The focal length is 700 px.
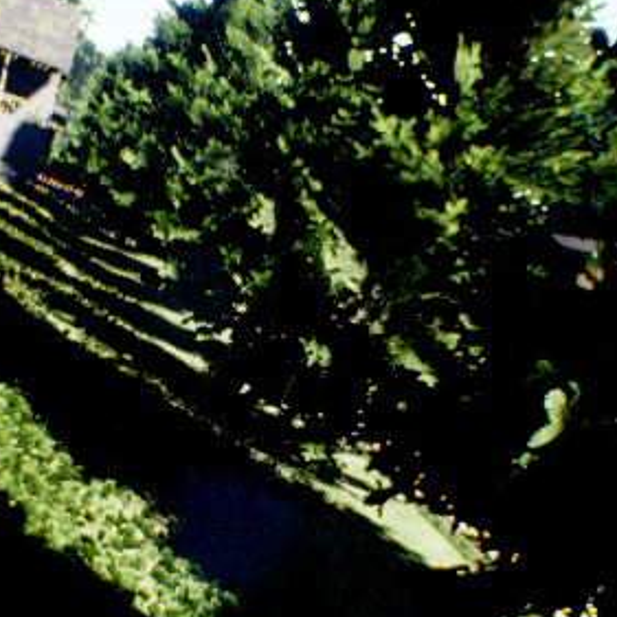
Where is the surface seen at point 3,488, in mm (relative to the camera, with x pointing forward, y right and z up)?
(4142, -1954, -1151)

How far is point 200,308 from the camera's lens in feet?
51.0

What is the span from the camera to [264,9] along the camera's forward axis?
20.9 m

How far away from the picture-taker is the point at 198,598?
4313mm

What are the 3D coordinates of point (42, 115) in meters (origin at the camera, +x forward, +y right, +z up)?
(45.14, -17.38, 12.22)

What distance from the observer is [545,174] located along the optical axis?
1023 centimetres

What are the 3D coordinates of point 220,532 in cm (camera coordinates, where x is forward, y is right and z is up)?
(570, -76, -191)

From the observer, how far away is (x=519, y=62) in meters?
10.2

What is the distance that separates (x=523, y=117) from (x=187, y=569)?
282 inches

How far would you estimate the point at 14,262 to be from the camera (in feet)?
52.1

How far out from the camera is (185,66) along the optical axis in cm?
2367

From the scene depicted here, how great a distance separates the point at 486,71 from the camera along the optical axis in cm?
1035

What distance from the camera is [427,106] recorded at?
34.9 feet

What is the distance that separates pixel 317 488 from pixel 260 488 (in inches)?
78.5

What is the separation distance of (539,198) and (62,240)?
19.3 m
